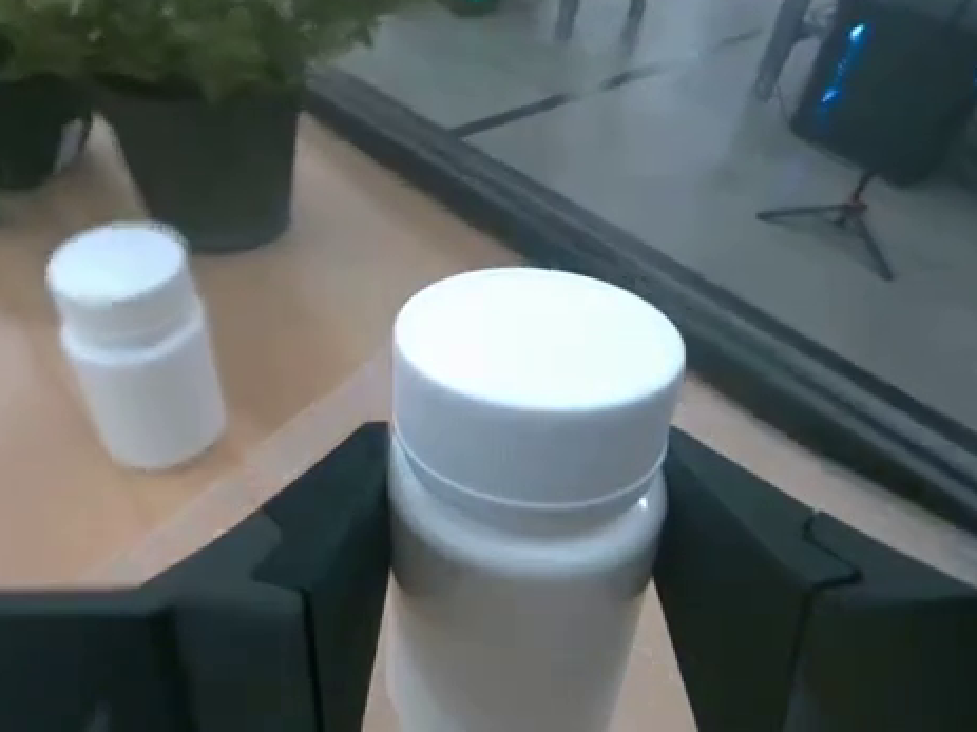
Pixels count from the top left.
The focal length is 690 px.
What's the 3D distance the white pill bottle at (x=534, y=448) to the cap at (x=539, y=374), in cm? The estimated distance from the cap at (x=539, y=374) to the white pill bottle at (x=534, y=448) is 0.8 cm.
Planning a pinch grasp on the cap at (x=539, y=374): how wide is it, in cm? The cap at (x=539, y=374) measures 3.2 cm across.
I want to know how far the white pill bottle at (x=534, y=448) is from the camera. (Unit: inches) The white pill bottle at (x=534, y=448) sits 3.0 in from the camera.
